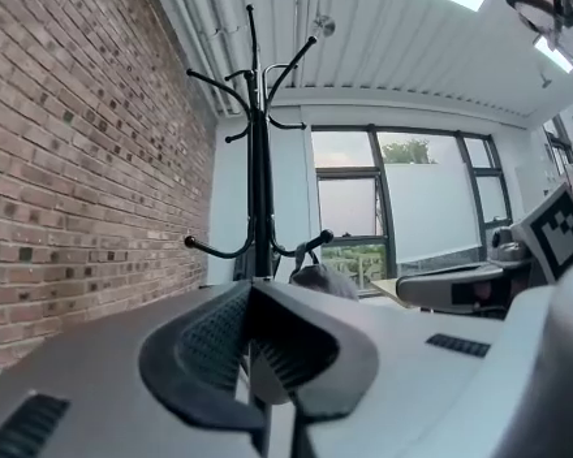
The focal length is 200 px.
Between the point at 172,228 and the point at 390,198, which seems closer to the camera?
the point at 172,228

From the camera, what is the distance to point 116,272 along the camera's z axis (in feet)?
2.253

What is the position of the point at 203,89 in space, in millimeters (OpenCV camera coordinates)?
(-781, -1362, 1488)

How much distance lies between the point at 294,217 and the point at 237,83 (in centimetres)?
150.3

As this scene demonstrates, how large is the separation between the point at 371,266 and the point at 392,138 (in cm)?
181.6

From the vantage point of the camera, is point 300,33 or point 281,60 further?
point 281,60

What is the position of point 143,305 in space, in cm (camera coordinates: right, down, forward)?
(-74.9, 45.5, 89.7)

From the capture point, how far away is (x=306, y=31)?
1280 millimetres

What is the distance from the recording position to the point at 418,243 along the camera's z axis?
8.132 feet

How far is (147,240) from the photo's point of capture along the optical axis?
924 millimetres

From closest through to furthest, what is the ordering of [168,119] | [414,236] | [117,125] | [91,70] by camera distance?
1. [91,70]
2. [117,125]
3. [168,119]
4. [414,236]

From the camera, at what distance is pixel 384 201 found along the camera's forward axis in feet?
8.092

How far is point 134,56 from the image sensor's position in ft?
1.775

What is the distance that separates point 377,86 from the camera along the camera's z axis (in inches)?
83.91

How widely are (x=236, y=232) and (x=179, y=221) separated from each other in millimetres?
780

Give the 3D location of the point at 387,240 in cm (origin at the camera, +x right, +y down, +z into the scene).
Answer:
(128.3, 16.9, 246.8)

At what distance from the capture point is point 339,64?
68.25 inches

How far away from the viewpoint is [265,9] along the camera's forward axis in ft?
3.289

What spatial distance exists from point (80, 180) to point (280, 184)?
1800 mm

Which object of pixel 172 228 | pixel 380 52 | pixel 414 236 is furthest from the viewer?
pixel 414 236

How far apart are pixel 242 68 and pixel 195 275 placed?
6.338ft

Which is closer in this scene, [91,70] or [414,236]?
[91,70]

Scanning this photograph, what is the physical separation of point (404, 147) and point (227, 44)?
8.797ft
